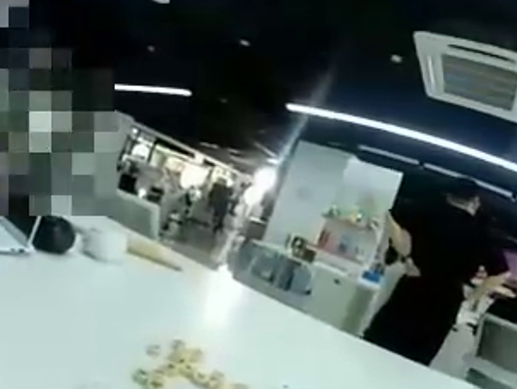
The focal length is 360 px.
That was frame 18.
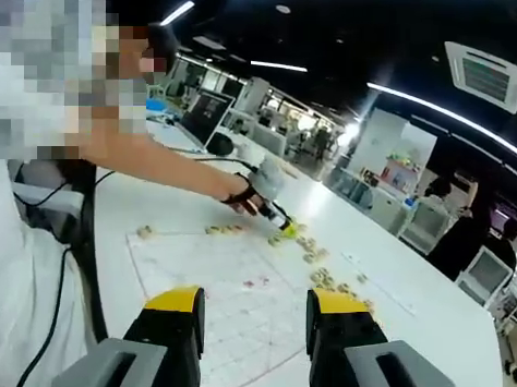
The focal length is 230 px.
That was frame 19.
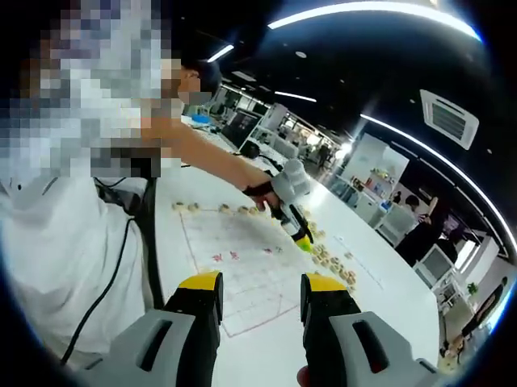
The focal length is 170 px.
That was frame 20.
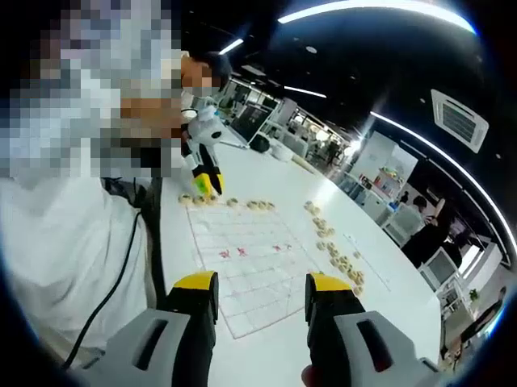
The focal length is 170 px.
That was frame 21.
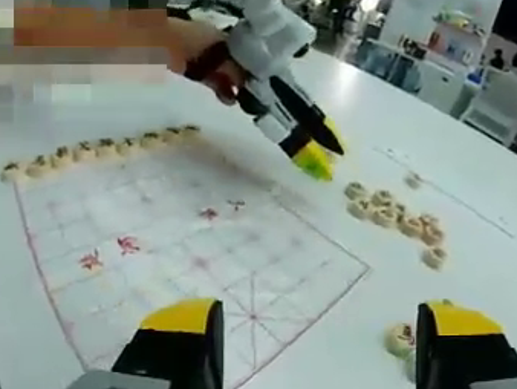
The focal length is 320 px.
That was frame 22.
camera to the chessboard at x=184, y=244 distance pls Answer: Depth: 0.27m.
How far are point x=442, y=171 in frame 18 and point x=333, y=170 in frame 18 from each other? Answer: Straight line: 1.67m.
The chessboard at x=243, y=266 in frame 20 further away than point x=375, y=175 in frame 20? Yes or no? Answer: no
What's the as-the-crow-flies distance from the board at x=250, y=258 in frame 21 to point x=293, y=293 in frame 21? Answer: Roughly 0.10m in a straight line.
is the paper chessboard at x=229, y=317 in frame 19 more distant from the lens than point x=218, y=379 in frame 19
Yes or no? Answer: yes
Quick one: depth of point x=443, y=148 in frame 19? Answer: Somewhere near 3.90m.
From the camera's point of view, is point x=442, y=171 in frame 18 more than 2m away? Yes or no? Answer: yes
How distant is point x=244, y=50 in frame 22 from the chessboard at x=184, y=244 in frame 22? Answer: Roughly 0.19m.
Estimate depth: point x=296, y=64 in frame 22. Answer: Estimated at 0.93m.
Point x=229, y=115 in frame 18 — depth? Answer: It's about 5.38m away.
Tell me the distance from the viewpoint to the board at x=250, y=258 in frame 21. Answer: That's 0.30m.
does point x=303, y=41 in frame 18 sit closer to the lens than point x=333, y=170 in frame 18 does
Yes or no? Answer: yes
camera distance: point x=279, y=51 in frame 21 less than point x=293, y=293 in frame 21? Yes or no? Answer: no
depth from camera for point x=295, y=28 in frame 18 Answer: That's 2.86m.
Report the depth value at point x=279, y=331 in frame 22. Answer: It's 0.22m away.
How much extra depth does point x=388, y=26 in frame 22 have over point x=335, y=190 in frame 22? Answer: Around 3.75m, I think.
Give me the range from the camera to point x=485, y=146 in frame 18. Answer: Approximately 3.39m.
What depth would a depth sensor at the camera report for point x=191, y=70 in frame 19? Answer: Roughly 4.66m from the viewpoint.
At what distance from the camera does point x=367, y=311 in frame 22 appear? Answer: Close to 0.25m.
